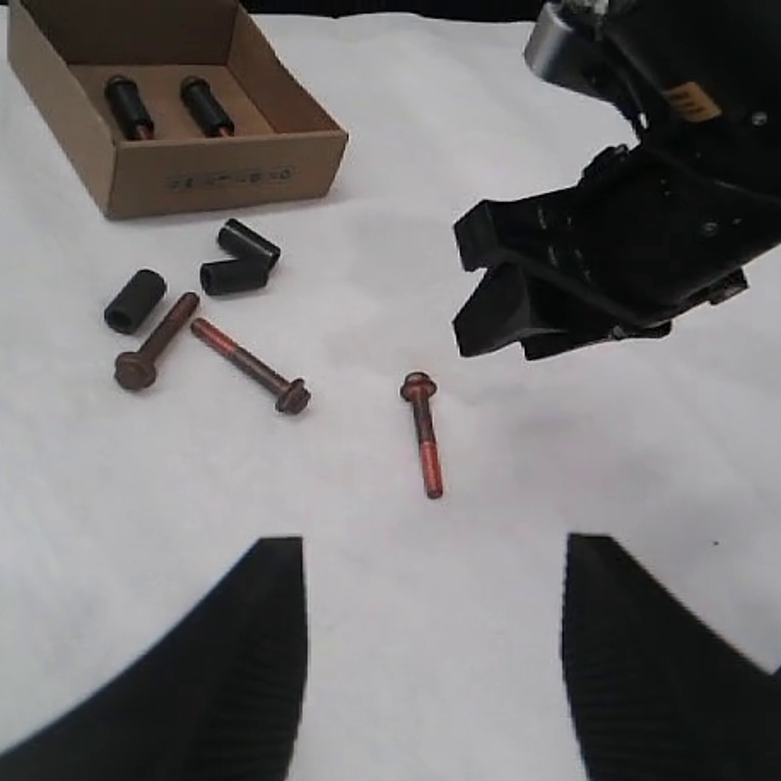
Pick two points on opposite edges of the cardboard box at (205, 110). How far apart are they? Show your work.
True size ≈ 16.4 cm
Endpoints: (38, 110), (325, 110)
Size in pixels = 325 − 38 = 287 px
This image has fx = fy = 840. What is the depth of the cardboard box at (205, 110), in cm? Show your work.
Distance from the camera = focal length × true size / size in pixels = 840 × 16.4 / 287 = 48.0 cm
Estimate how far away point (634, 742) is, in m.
0.09
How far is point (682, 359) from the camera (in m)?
0.61
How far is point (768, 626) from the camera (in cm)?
46.8
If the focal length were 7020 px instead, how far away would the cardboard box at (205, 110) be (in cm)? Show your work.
Distance from the camera = focal length × true size / size in pixels = 7020 × 16.4 / 287 = 401.1 cm
